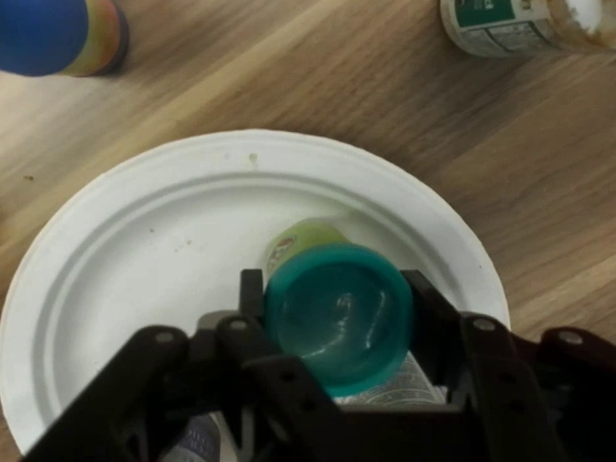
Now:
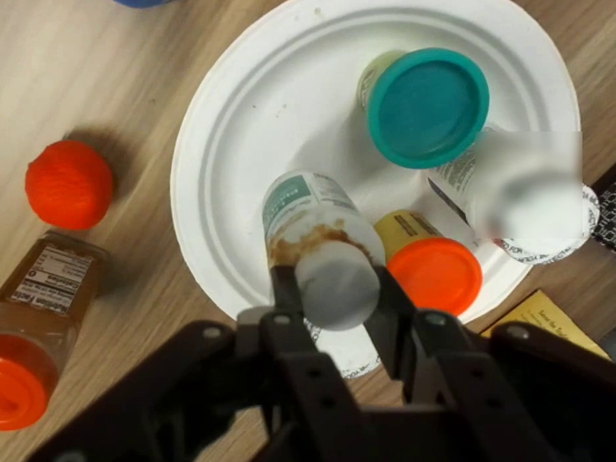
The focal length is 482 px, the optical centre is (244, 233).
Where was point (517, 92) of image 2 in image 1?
hidden
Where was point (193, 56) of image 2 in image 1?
[97, 147]
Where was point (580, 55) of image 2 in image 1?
[528, 307]
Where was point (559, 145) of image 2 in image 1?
hidden
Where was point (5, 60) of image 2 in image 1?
out of view
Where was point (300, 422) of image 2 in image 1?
on the gripper
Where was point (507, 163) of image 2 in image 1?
hidden
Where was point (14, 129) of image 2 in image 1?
out of view
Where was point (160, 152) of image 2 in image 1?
[19, 240]
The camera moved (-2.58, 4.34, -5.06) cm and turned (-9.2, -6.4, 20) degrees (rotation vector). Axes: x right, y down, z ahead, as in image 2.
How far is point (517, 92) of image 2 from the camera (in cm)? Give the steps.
Match in image 1: hidden, so can't triangulate
Depth by eye ≈ 24.9 cm
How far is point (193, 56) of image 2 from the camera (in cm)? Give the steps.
Match in image 1: (97, 147)
Lens distortion: small
With the camera's turn undone = (97, 147) rotated by (9.2, 6.4, -20) degrees = (116, 117)
Shift in x = 116 - 193 = -77 px
Pixels from centre = 116 - 244 = -128 px
Depth = (focal length * move right - pixels from centre * move ahead) / shift = (482 * (-2.58) - (-128) * (-5.06)) / (-77) = (-1243.56 - 647.68) / (-77) = -1891.24 / (-77) = 24.6 cm
